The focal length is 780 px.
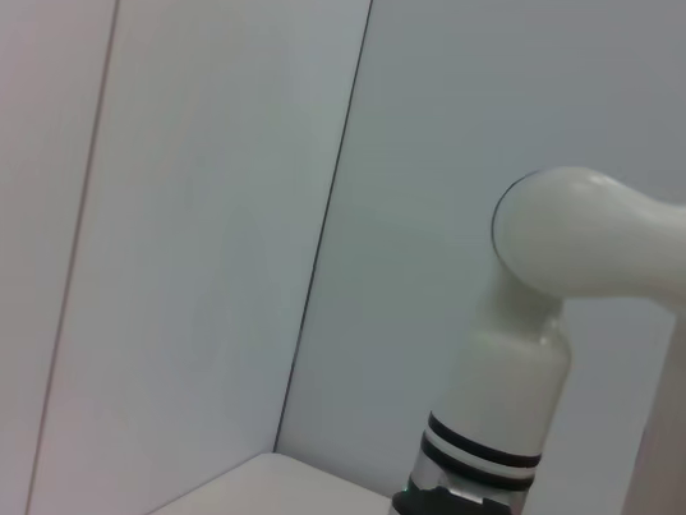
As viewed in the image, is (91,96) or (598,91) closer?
(91,96)

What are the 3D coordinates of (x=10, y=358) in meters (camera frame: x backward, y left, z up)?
(-0.508, 0.213, -0.065)

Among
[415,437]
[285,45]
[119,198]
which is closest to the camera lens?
[119,198]

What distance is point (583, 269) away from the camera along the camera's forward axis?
41.0 centimetres

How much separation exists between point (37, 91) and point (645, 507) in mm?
1368

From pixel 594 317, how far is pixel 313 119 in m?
0.35

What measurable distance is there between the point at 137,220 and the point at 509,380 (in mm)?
301

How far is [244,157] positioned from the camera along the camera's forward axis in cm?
70.0

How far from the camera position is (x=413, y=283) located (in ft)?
2.80

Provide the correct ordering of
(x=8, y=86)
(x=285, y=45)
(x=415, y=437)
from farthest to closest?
(x=415, y=437)
(x=285, y=45)
(x=8, y=86)

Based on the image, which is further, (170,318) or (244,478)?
(244,478)

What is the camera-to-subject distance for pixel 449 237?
0.84 m

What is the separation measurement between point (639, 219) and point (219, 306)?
0.42m

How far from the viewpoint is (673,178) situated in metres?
0.77

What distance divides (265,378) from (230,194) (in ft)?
0.77

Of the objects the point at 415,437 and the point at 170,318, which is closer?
the point at 170,318

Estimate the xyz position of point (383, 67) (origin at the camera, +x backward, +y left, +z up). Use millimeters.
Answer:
(-851, -45, 209)

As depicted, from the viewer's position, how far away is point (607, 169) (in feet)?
2.60

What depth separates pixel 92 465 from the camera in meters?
0.61

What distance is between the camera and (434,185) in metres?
0.84

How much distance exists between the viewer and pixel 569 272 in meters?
0.41

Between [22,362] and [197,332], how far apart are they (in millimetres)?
195

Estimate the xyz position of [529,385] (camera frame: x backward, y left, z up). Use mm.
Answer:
(-459, -110, -75)
